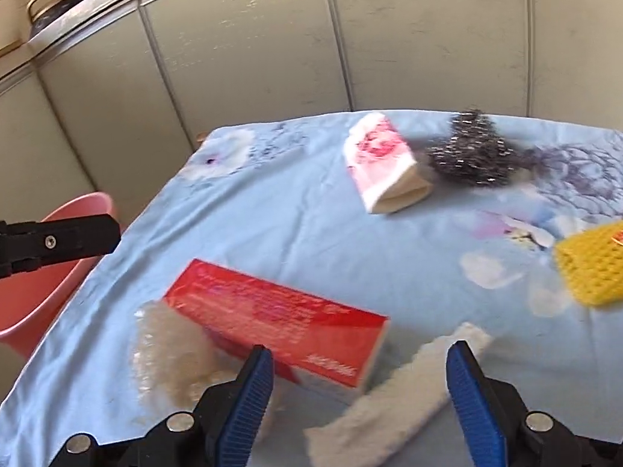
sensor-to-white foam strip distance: 15.0cm
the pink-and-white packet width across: 5.2cm
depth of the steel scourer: 25.0cm
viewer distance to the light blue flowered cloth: 25.3cm
